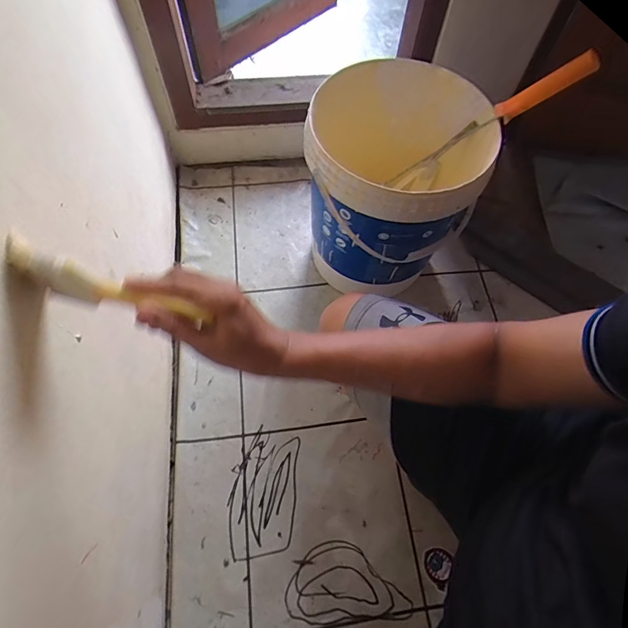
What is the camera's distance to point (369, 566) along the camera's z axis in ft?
2.360

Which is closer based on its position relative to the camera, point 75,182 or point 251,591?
point 75,182

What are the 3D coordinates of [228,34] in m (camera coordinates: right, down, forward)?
(-0.217, -0.707, 1.037)

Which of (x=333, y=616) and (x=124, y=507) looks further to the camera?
(x=333, y=616)

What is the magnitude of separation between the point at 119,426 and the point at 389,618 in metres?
0.543

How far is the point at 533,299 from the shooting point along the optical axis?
0.943 metres

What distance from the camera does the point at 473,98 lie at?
740mm

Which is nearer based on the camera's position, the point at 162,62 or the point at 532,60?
the point at 162,62

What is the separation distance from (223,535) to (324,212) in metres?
0.606

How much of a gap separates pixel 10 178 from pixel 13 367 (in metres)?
0.178

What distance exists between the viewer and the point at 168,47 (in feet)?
2.853

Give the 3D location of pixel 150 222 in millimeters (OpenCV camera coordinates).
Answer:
(-332, -185, 831)

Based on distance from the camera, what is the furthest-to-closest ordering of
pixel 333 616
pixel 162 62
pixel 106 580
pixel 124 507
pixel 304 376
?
pixel 162 62 > pixel 333 616 > pixel 124 507 > pixel 106 580 > pixel 304 376

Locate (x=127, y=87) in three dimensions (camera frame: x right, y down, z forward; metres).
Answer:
(-0.360, -0.436, 0.791)

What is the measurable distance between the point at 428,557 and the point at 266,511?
301 millimetres

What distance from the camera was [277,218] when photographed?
42.20 inches

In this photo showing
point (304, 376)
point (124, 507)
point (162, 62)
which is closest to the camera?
point (304, 376)

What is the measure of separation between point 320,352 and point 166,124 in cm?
88.3

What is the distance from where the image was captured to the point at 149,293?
1.176 feet

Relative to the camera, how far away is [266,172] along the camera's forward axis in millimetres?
1132

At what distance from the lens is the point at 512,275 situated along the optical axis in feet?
3.216

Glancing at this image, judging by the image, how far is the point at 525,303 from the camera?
3.093 feet

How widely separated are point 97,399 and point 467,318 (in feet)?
2.535
